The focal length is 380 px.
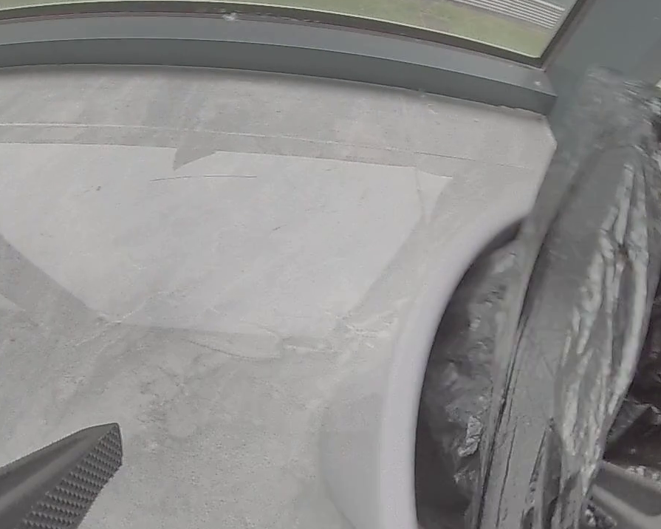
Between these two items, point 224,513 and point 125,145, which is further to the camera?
point 125,145

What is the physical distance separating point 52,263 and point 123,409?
0.544 feet

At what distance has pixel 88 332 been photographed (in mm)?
312

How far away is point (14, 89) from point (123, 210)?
0.299m

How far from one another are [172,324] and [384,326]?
0.666ft

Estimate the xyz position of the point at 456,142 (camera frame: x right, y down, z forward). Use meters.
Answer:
(0.176, -0.166, 0.499)

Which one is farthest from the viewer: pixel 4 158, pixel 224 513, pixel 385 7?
pixel 385 7

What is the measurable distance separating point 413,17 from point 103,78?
461mm

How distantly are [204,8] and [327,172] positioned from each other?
31.1cm

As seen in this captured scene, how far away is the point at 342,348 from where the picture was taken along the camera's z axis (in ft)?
1.176

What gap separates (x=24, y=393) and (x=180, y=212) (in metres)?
0.237

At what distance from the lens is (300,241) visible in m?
0.394

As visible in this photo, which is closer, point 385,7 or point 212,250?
point 212,250

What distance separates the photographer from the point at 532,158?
520 mm

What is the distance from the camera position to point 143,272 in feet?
1.137

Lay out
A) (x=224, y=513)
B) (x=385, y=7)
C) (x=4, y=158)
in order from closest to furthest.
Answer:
(x=224, y=513) → (x=4, y=158) → (x=385, y=7)

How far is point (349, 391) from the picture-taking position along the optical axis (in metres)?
0.344

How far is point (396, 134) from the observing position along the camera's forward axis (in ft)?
1.579

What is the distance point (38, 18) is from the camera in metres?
0.408

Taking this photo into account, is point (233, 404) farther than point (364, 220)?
No

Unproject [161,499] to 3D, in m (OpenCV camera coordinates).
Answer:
(-0.138, 0.200, 0.274)

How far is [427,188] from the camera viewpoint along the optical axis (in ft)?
1.496

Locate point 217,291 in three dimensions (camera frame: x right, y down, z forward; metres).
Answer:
(-0.107, 0.026, 0.355)
